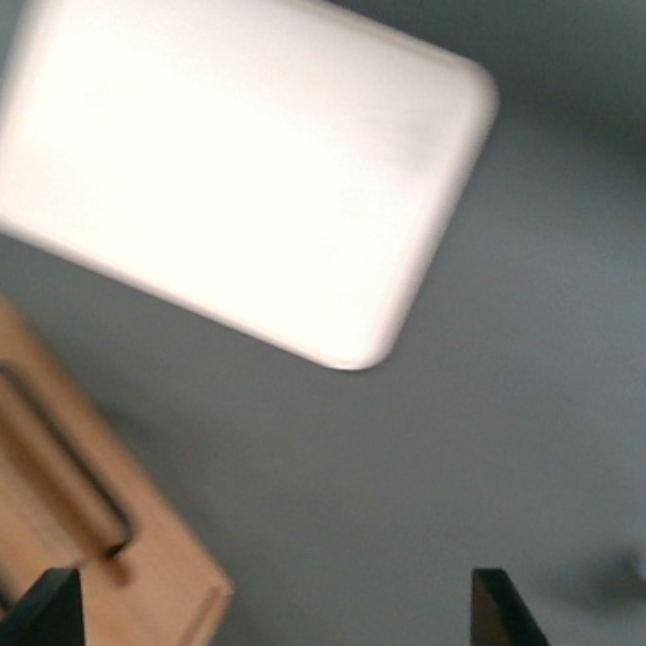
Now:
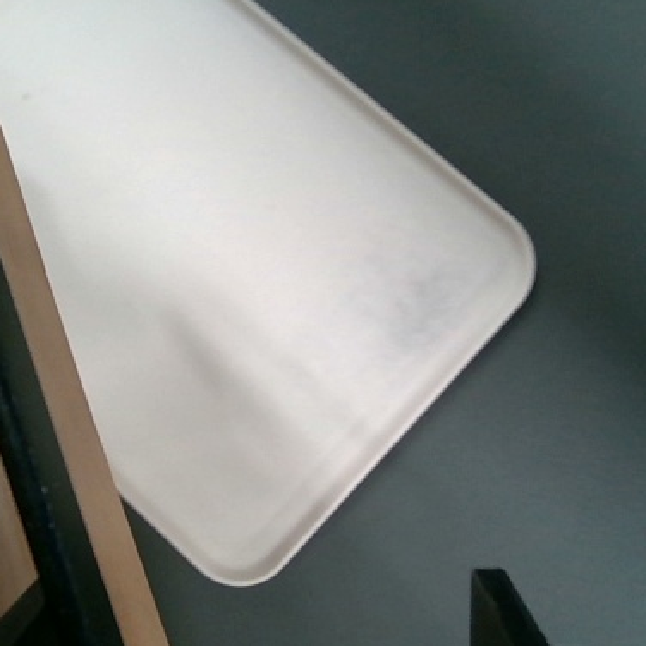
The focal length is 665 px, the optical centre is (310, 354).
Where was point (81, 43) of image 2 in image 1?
[129, 34]
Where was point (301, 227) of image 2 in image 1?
[326, 115]
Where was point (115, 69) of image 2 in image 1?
[160, 45]
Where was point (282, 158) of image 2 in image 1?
[298, 71]
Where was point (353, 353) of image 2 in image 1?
[388, 189]
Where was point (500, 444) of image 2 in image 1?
[506, 218]
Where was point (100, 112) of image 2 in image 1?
[159, 79]
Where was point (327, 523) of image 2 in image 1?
[406, 311]
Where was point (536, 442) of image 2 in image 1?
[530, 209]
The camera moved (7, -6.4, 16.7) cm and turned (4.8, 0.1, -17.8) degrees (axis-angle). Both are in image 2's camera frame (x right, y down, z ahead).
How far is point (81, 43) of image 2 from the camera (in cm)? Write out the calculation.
Same point in image 1: (129, 34)
Lens distortion: small
Corrected for the turn = (129, 34) rotated by (-4.8, -0.1, 17.8) degrees = (229, 61)
Disparity in x = 229 - 81 = 148 px
Pixels from centre = 229 - 310 = -81 px
Depth = (focal length * move right - pixels from centre * move ahead) / disparity = (665 * 7 - (-81) * 16.7) / 148 = (4655 - (-1352.7)) / 148 = 6007.7 / 148 = 40.6 cm
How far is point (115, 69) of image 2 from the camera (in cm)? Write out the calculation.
Same point in image 1: (160, 45)
Lens distortion: small
Corrected for the turn = (160, 45) rotated by (-4.8, -0.1, 17.8) degrees = (254, 80)
Disparity in x = 254 - 115 = 139 px
Pixels from centre = 254 - 310 = -56 px
Depth = (focal length * move right - pixels from centre * move ahead) / disparity = (665 * 7 - (-56) * 16.7) / 139 = (4655 - (-935.2)) / 139 = 5590.2 / 139 = 40.2 cm
